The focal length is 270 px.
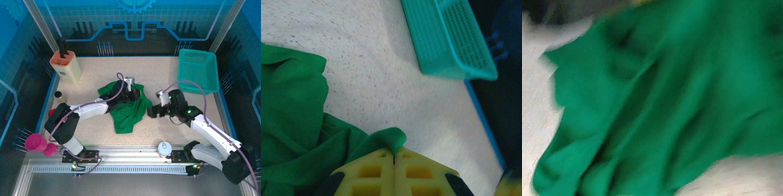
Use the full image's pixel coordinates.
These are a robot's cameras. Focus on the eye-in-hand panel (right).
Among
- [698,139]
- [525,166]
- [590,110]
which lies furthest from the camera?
[525,166]

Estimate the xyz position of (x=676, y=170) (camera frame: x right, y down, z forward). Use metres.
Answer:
(0.019, 0.059, 0.211)

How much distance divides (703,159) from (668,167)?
0.093 feet

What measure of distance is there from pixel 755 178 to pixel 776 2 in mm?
154

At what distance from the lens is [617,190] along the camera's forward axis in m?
0.23

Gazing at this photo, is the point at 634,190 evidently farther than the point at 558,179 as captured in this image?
No

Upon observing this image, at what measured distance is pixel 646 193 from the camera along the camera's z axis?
0.21 meters

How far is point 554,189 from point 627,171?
94 mm

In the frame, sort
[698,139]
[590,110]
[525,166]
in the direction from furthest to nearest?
[525,166] > [590,110] > [698,139]

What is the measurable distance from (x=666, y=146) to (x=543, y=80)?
0.871 ft

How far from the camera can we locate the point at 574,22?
0.12 metres

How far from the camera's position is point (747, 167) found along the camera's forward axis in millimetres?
223

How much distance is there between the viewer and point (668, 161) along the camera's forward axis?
208mm

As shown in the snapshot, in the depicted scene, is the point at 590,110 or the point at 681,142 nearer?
the point at 681,142

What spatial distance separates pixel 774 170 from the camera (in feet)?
0.70

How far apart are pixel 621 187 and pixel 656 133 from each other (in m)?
0.06

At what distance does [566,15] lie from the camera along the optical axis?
4.62 inches

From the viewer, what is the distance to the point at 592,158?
0.23m

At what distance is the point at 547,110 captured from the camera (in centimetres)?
36.5

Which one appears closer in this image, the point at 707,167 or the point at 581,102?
the point at 707,167

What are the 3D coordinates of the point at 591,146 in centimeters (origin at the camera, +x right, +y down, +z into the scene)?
(-5.5, 4.4, 23.7)

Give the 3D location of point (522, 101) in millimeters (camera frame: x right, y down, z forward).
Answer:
(-198, 5, 400)

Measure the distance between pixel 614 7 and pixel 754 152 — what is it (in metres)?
0.16
